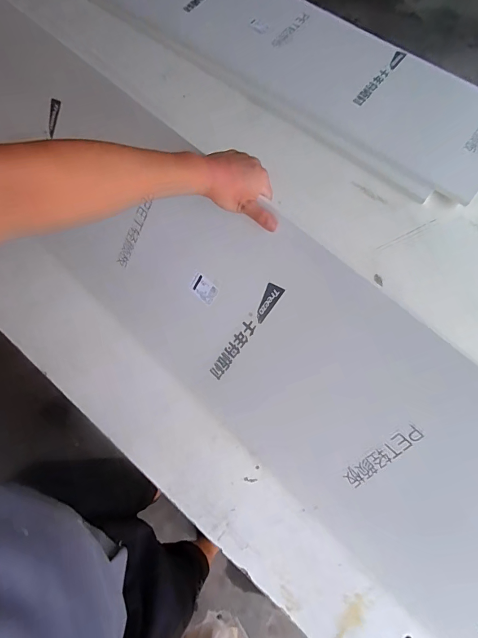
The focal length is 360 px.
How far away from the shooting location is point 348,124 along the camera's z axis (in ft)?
2.789

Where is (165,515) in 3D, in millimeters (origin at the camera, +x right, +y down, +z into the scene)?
(-264, 701, 1289)

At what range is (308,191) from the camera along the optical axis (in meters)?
0.845

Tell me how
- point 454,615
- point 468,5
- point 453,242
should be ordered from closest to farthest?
point 454,615 → point 453,242 → point 468,5

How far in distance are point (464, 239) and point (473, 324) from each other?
0.191 m

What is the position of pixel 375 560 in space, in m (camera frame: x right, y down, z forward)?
(0.234, 0.412, 0.623)

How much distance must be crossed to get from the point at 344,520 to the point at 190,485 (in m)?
0.281

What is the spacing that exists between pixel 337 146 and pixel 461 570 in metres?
0.874

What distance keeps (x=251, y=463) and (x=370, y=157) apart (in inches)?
28.89

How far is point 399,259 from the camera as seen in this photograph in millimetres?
780

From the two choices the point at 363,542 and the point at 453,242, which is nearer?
the point at 363,542

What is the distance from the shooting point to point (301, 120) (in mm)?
863

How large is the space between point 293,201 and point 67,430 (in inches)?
40.64

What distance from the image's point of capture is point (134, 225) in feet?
2.106

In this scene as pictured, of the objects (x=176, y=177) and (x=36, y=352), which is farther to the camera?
(x=36, y=352)

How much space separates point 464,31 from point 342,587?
8.512 feet

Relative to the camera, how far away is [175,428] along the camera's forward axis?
67.2 cm

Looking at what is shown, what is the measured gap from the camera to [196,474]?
655 mm

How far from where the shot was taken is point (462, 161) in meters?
0.809

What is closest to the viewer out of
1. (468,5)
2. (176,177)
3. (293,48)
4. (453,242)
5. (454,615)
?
(176,177)

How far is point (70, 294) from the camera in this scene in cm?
72.0

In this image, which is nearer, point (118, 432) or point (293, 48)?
point (118, 432)

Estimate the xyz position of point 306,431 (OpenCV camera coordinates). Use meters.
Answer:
(0.126, 0.209, 0.671)
